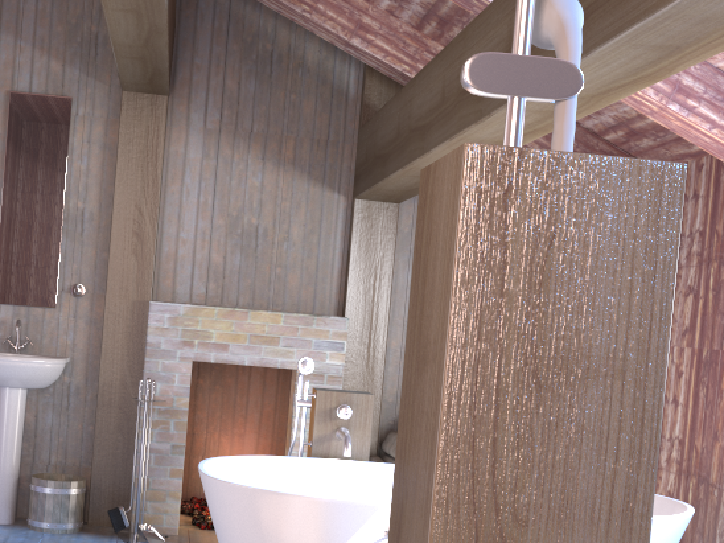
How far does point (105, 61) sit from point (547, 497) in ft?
18.9

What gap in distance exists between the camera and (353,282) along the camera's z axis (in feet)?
22.2

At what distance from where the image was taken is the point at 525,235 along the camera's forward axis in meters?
1.35

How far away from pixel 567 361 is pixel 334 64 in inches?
224

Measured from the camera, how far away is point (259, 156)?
6.78 metres

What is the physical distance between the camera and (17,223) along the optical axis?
257 inches

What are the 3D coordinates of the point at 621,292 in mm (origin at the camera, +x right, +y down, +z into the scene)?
(293, 25, 1364)

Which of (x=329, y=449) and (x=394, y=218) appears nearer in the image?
(x=329, y=449)

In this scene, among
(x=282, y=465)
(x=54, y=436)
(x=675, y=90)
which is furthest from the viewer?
(x=54, y=436)

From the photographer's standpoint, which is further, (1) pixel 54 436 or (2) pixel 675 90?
(1) pixel 54 436

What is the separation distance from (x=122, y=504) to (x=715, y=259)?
3403 millimetres

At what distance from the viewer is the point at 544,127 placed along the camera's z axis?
4.05m

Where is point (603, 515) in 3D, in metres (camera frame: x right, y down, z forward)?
(0.27, 0.28, 1.35)

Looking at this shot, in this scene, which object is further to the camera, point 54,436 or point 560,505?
point 54,436

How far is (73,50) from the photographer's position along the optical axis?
6629 mm

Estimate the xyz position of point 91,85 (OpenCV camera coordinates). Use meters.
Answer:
(-1.53, -1.06, 6.64)

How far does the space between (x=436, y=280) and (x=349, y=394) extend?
3929 mm

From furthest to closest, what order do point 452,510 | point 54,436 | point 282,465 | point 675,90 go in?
point 54,436 > point 282,465 > point 675,90 > point 452,510

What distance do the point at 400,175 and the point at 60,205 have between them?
2133 mm

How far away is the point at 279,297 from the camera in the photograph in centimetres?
677

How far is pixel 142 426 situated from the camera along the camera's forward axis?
6.41m

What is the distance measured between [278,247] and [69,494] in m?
1.84

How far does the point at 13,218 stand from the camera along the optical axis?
652cm
